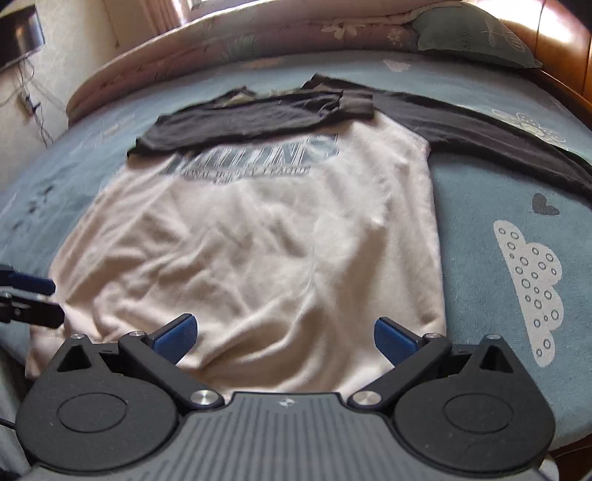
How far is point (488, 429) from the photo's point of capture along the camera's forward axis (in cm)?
3.7

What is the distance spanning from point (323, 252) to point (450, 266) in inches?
3.92

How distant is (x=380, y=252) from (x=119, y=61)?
4.458 feet

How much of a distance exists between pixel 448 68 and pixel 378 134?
1.710 ft

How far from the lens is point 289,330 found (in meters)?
0.17

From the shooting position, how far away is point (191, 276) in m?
0.22

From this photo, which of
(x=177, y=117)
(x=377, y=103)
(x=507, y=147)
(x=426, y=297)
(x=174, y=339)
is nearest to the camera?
(x=174, y=339)

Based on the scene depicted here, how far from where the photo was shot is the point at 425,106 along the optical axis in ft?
1.15

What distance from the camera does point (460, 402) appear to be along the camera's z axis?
48 mm

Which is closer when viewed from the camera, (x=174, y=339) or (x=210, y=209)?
(x=174, y=339)

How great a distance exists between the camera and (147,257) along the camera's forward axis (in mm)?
240

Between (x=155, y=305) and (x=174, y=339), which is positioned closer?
(x=174, y=339)

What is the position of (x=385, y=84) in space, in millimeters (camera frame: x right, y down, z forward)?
(193, -329, 436)

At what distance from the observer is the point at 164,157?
37.1cm

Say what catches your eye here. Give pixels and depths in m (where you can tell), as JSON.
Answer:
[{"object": "greenish pillow", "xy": [477, 37]}, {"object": "rolled pinkish quilt", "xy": [229, 44], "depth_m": 0.763}]

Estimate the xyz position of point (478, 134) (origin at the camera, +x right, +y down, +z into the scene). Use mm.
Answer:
(256, -159, 275)

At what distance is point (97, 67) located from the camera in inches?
59.81

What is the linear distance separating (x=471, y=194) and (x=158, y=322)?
0.30 metres
